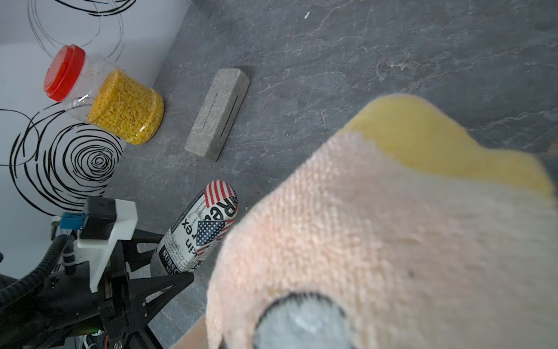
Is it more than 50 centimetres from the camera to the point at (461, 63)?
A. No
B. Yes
A.
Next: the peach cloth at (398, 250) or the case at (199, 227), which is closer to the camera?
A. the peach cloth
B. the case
A.
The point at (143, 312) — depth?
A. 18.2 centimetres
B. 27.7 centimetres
B.
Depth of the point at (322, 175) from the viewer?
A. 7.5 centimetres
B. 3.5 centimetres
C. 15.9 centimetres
A.
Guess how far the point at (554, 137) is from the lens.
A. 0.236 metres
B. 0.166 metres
A.
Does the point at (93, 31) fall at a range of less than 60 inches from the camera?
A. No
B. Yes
B.
